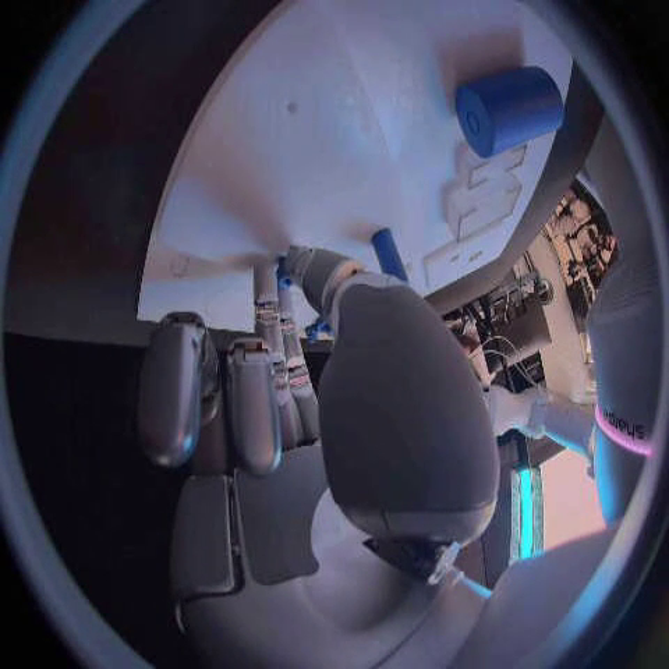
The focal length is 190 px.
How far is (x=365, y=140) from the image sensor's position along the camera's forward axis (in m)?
0.076

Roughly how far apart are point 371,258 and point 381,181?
0.245 feet

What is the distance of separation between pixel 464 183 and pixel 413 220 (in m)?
0.050

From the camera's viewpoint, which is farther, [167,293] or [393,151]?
[167,293]

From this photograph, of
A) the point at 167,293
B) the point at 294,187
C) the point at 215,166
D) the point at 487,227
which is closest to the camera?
the point at 215,166

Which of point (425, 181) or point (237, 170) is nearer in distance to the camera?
point (237, 170)

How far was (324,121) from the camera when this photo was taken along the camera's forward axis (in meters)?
0.064

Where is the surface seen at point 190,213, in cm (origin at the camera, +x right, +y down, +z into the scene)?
(-7.6, -5.2, 7.7)

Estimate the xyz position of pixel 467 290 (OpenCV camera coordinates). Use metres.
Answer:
(0.375, -0.093, 0.429)

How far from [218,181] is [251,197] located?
0.020 meters

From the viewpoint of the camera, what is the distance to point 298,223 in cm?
11.4

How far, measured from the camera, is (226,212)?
0.287ft

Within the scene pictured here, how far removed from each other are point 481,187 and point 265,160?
5.78 inches

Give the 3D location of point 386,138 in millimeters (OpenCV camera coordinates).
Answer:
(30, -82, 76)

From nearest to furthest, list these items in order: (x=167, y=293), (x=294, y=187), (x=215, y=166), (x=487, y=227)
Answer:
(x=215, y=166)
(x=294, y=187)
(x=167, y=293)
(x=487, y=227)

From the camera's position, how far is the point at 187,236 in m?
0.087

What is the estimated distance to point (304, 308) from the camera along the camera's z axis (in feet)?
0.755

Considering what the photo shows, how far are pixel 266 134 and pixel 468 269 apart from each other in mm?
345

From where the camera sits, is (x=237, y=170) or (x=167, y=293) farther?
(x=167, y=293)

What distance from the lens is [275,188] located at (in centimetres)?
8.7

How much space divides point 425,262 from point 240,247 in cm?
20.2

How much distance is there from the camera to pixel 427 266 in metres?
0.216

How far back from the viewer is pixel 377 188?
0.344 feet
